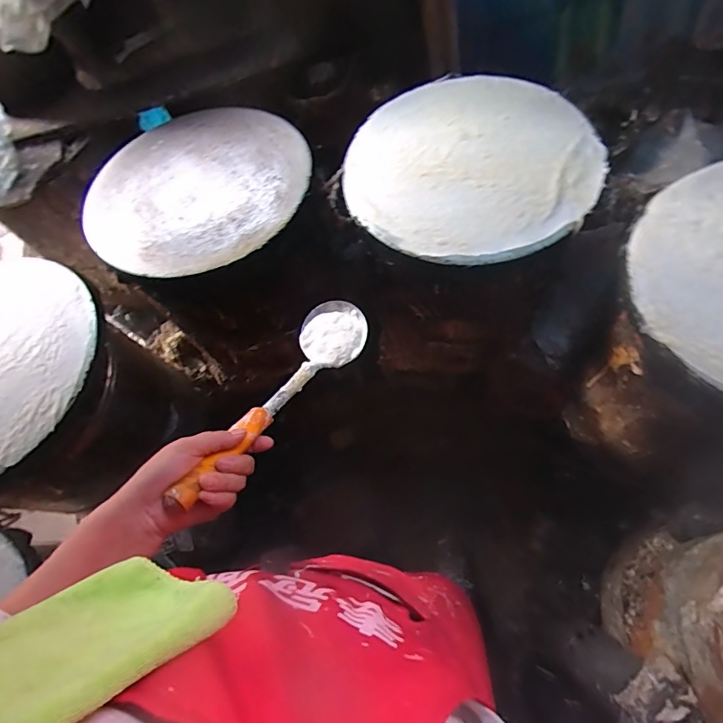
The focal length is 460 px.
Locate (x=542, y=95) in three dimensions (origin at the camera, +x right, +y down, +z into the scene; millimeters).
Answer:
(292, -428, 736)

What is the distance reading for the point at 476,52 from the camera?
2.955 ft

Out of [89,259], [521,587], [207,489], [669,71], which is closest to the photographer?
[207,489]

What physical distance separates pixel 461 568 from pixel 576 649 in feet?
1.321

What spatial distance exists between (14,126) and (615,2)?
1.137 metres

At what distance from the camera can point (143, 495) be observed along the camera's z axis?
1.302 feet

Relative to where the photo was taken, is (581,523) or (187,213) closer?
(187,213)

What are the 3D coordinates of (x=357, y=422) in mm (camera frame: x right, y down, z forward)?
(-12, 180, 1346)

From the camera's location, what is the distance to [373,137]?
0.742m

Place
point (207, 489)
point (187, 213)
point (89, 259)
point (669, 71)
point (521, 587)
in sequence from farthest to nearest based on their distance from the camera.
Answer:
point (521, 587) > point (89, 259) > point (669, 71) > point (187, 213) > point (207, 489)

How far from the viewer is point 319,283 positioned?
0.847 meters

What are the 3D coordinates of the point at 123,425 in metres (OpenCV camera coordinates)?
(-0.396, 0.107, 0.763)

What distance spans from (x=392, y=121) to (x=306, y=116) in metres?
0.289

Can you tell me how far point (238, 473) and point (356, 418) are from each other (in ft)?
2.991

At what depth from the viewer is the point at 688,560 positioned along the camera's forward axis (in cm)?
70.9

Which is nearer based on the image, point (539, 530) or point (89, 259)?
point (89, 259)

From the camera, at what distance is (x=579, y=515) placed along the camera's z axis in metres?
1.156

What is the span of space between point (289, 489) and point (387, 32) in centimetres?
113.8

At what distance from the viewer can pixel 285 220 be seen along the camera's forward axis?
2.285ft

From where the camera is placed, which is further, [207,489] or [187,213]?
[187,213]

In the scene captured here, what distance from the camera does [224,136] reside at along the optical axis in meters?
0.781

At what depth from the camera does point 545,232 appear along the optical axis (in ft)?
2.045

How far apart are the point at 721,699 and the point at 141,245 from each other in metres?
0.966
